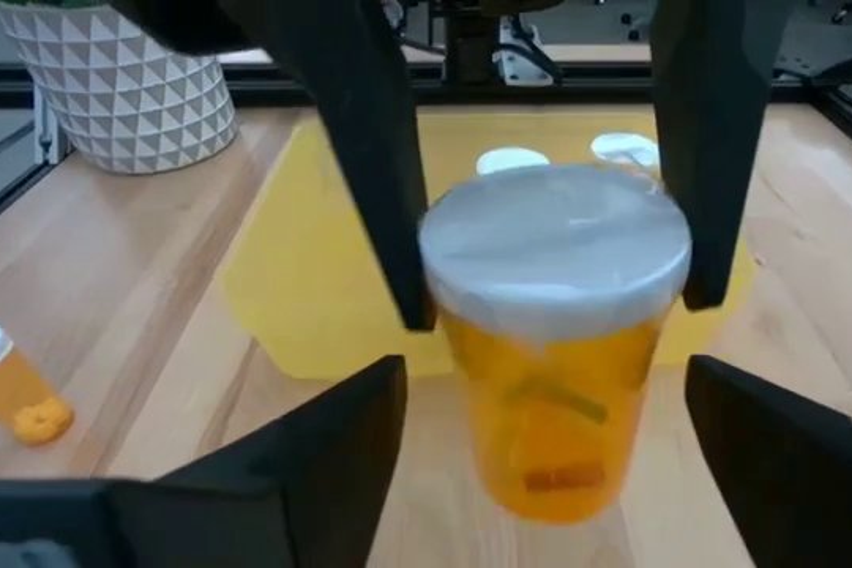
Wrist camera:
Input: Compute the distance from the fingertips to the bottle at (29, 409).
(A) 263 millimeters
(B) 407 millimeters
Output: (A)
